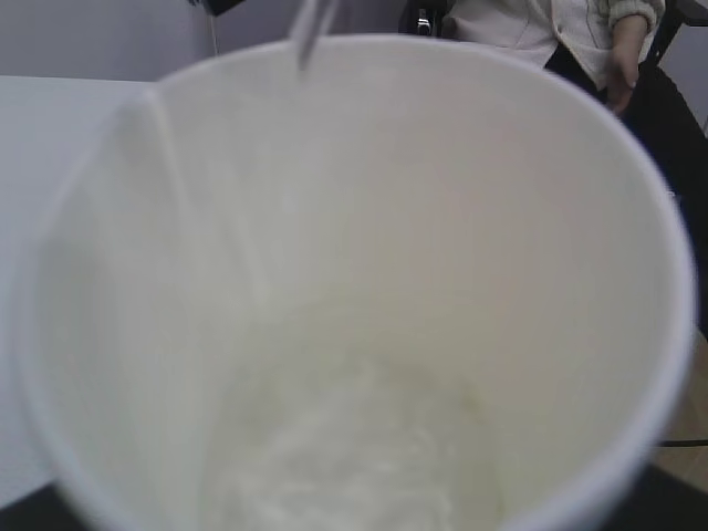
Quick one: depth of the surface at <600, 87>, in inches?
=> 44.5 in
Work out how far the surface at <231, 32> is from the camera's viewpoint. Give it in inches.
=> 51.4 in
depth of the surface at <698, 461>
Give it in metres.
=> 1.110 m
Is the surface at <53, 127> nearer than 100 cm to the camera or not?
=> yep
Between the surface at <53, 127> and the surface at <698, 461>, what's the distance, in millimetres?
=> 1269 mm
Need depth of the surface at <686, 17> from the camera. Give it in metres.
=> 0.977 m
